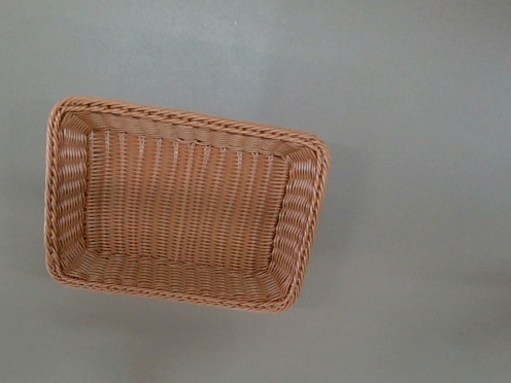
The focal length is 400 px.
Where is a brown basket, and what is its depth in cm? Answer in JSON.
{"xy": [178, 205], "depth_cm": 55.8}
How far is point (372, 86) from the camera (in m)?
0.520
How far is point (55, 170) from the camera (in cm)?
48.1
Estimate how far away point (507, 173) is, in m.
0.562
